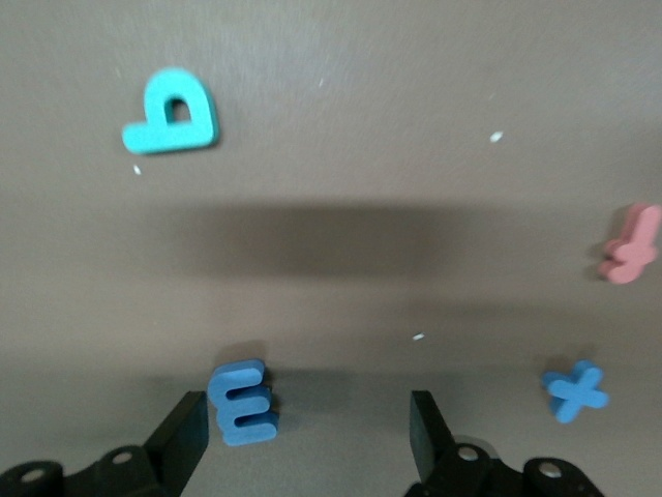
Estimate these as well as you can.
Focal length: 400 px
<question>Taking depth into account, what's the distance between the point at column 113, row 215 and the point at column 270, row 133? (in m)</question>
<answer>0.07m</answer>
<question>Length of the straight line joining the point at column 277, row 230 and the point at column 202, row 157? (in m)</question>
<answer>0.04m</answer>
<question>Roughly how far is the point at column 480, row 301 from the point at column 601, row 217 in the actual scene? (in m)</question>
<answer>0.06m</answer>
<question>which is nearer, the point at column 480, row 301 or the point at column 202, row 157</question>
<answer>the point at column 202, row 157</answer>
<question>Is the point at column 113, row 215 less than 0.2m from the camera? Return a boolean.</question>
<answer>true</answer>
